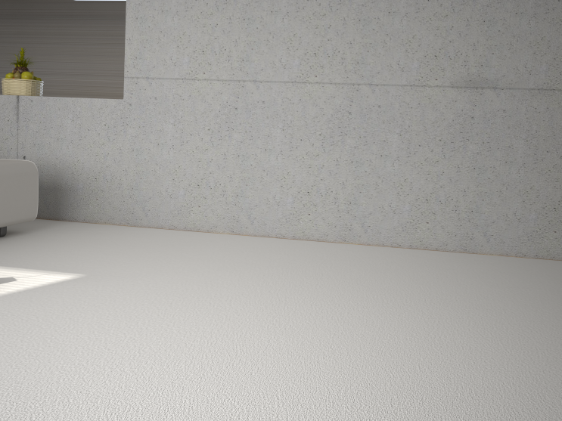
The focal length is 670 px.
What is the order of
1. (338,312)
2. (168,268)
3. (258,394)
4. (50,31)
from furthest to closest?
(50,31) → (168,268) → (338,312) → (258,394)

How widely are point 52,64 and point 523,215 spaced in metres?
7.56

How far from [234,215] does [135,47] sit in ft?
5.06

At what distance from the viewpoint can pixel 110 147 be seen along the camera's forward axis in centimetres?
536

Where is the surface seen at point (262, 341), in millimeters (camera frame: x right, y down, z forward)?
(-73, 504, 2607)

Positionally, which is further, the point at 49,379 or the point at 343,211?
the point at 343,211

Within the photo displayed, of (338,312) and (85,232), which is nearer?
(338,312)

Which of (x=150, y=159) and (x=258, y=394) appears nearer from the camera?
(x=258, y=394)

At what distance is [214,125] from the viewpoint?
5.15m

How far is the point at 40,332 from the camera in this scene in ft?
8.48

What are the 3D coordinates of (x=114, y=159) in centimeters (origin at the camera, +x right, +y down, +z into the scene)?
(-134, -41, 536)

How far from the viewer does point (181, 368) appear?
7.47 ft

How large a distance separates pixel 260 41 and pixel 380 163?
1294mm

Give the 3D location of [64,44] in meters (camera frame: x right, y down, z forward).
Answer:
(-3.19, -2.45, 9.78)

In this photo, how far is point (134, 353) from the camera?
241 centimetres

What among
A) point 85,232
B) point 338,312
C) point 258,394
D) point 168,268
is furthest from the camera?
point 85,232

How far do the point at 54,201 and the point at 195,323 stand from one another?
315 cm

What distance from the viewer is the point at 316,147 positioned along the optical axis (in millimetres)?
4997

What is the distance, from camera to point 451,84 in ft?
15.6

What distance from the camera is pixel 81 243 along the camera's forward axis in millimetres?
4536

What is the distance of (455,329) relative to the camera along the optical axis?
113 inches

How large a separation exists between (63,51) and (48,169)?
4.91m

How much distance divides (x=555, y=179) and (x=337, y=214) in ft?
5.09
